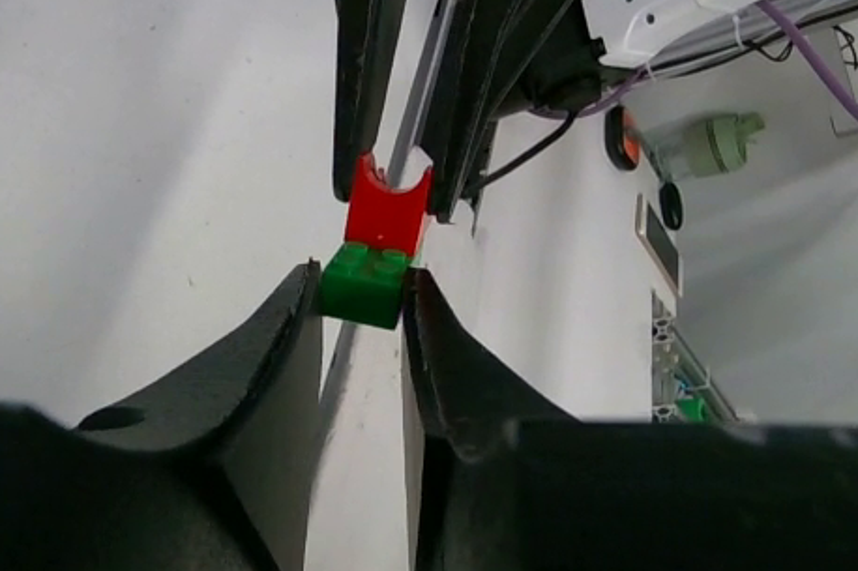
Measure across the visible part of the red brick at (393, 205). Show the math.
Actual size ≈ 1.6 cm
Opposite edges: (351, 196), (426, 212)
Size in pixels = √((426 - 351)² + (212 - 196)²) = 77 px
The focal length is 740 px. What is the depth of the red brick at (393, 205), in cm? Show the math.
Distance from the camera = focal length · actual size / size in pixels = 740 · 1.6 / 77 = 15.4 cm
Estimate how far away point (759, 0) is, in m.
0.473
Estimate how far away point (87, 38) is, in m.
0.355
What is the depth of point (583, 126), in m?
0.902
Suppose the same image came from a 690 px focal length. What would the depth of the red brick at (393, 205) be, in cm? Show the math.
Distance from the camera = focal length · actual size / size in pixels = 690 · 1.6 / 77 = 14.3 cm
